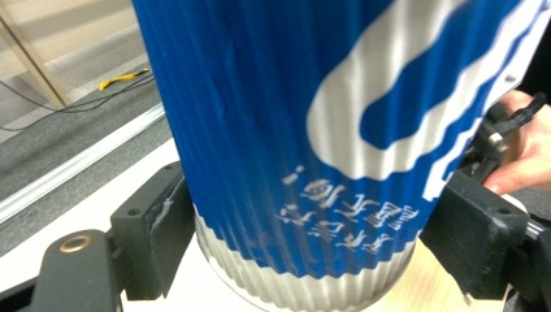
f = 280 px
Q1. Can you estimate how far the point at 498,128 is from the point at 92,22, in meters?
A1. 1.74 metres

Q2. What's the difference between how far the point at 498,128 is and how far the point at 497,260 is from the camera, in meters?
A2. 0.13 metres

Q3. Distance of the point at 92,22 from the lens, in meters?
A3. 1.40 metres

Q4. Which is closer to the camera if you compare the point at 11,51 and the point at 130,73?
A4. The point at 11,51

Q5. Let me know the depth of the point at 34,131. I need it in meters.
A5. 1.34 metres

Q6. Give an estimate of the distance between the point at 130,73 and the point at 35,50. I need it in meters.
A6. 0.46 metres

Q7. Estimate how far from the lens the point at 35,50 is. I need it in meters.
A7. 1.27 metres

